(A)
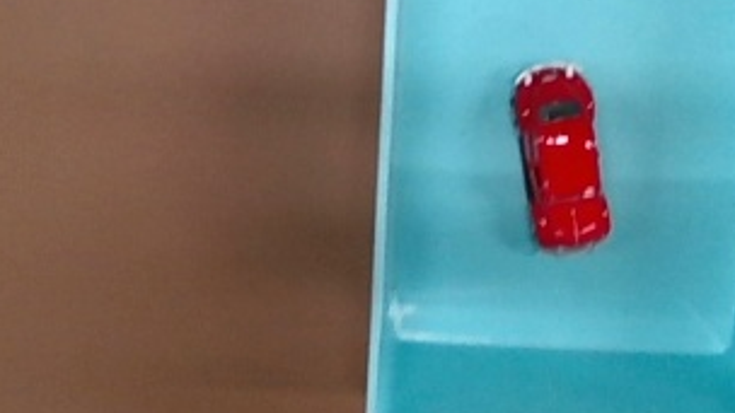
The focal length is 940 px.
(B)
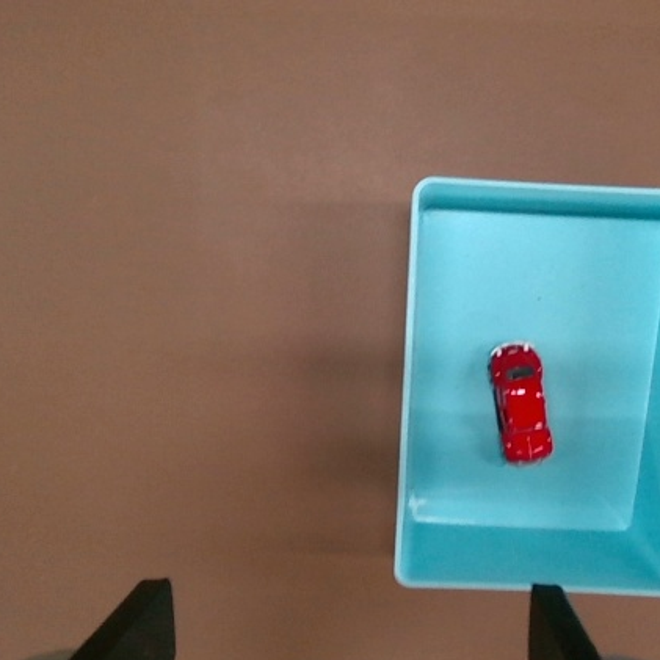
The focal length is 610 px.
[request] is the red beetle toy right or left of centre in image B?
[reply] right
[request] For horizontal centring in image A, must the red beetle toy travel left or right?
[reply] left
